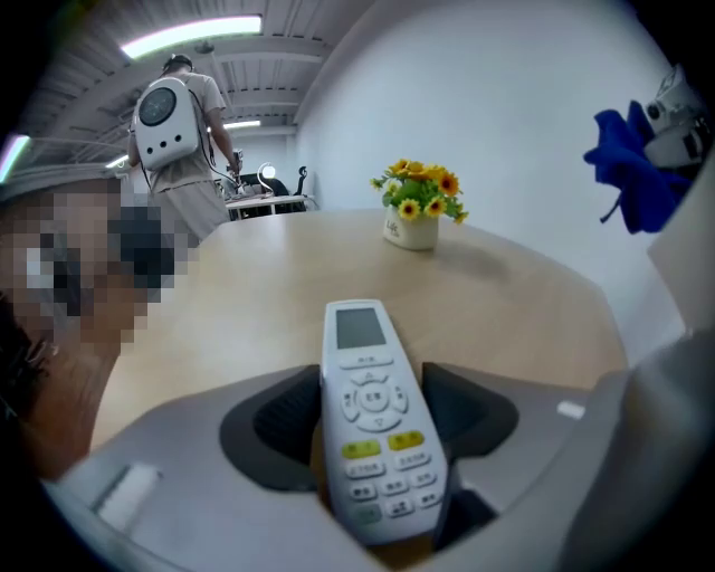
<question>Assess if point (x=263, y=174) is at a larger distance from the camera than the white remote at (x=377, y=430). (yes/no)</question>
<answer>Yes</answer>
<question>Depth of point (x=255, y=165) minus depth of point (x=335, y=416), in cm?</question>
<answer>348.3</answer>
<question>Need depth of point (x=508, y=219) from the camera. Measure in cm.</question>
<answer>52.7</answer>
